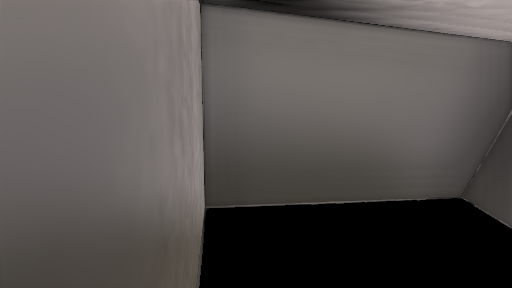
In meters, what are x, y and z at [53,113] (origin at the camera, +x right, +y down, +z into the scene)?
(-0.086, -0.013, 0.088)

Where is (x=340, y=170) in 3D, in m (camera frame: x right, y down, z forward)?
(0.431, 0.135, 1.052)

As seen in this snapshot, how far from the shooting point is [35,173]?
0.262 ft

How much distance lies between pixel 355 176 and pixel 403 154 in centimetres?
27.1

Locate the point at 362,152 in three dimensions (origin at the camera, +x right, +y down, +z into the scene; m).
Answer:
(0.530, 0.042, 1.027)

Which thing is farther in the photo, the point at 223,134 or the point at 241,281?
the point at 223,134

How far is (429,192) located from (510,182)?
0.34 m

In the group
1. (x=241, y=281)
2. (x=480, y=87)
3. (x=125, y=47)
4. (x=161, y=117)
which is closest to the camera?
(x=125, y=47)

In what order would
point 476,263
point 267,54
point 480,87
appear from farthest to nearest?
point 480,87 → point 476,263 → point 267,54

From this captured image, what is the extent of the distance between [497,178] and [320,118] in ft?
3.54

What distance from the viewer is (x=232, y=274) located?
2.361 feet

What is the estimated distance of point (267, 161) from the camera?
964mm

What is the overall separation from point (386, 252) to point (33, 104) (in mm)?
1103

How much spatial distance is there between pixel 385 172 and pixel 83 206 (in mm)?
1272

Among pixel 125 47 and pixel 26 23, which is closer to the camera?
pixel 26 23

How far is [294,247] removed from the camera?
84.3 cm

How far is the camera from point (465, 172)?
1.20 meters

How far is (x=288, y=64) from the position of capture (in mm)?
802

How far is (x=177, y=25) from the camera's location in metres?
0.33

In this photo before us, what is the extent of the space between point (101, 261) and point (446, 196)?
1709mm

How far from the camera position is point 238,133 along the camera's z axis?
88.6 centimetres

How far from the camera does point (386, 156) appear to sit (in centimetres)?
106.1

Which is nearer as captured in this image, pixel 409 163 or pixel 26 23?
pixel 26 23
